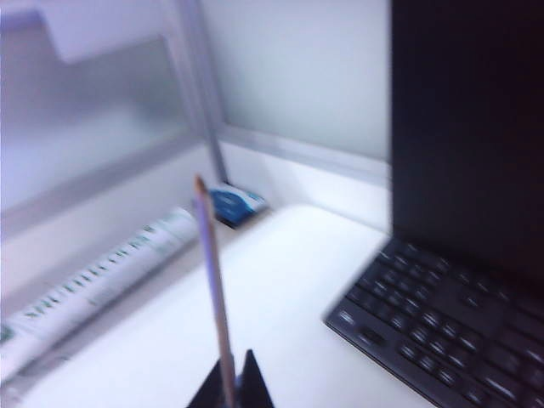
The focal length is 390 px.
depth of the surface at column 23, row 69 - 51.9 cm
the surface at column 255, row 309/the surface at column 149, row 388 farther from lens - the surface at column 255, row 309
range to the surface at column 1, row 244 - 54.7 cm
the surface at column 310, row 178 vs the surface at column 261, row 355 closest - the surface at column 261, row 355
